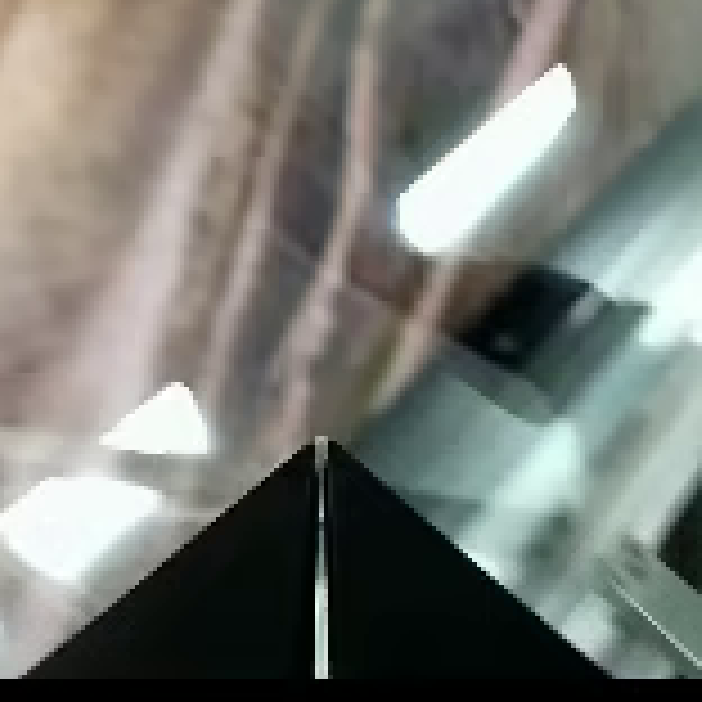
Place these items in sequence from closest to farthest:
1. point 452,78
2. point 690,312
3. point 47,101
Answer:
point 47,101, point 452,78, point 690,312

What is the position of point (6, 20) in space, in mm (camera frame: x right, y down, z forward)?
(-87, -84, 268)

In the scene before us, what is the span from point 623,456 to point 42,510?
0.34 m

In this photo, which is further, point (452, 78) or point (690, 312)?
point (690, 312)

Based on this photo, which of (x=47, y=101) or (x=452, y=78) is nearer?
(x=47, y=101)

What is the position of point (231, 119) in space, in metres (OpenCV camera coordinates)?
(-0.037, -0.072, 0.332)

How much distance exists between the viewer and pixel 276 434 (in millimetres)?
392

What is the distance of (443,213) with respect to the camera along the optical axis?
1.390 ft

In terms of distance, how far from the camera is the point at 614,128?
0.50 m

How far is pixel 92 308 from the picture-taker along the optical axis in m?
0.32

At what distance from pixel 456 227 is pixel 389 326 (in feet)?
0.16

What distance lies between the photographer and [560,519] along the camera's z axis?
0.54 metres

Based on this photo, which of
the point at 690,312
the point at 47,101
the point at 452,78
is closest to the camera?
the point at 47,101

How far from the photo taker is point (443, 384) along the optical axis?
0.46 m

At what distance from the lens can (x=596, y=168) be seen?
19.56 inches

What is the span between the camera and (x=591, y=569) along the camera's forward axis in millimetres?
553

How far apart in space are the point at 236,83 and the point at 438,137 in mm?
104

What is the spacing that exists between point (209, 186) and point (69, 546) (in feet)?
0.40

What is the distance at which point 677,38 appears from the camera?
51.6cm

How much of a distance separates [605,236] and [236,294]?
231 millimetres

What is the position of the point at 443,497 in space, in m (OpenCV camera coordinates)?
(0.040, 0.064, 0.473)

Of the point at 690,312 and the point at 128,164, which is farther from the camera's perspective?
the point at 690,312

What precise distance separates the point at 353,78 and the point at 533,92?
10.8 centimetres
